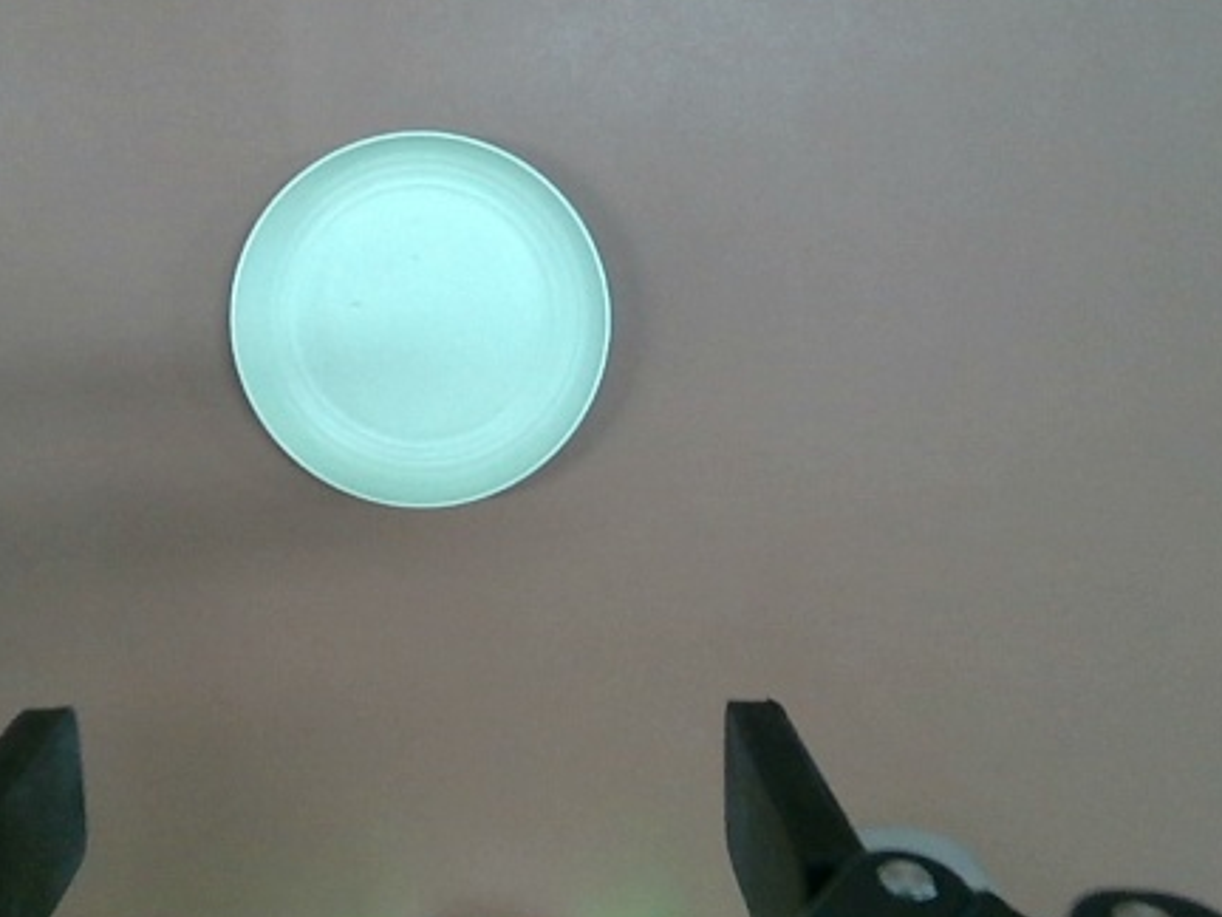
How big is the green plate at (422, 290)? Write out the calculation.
Actual size ~ 22.2 cm
Edges: (233, 319), (609, 319)
Size in pixels = 609 - 233 = 376 px
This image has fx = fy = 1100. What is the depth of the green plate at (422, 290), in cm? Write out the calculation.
Depth = focal length * actual size / size in pixels = 1100 * 22.2 / 376 = 64.9 cm
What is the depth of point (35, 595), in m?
0.695
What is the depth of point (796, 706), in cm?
69.3
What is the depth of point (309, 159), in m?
0.653
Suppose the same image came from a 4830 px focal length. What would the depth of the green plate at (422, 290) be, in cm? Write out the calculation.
Depth = focal length * actual size / size in pixels = 4830 * 22.2 / 376 = 285.2 cm
